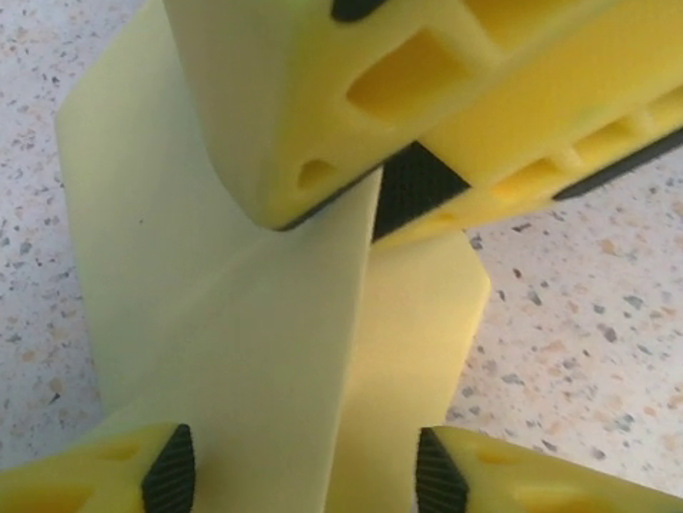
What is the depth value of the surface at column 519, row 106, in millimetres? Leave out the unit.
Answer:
76
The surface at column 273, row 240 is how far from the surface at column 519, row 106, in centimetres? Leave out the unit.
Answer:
6.1
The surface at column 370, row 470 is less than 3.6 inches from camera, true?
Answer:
No
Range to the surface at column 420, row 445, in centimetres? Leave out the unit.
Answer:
9.1
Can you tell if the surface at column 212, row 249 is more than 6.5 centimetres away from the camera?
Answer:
Yes
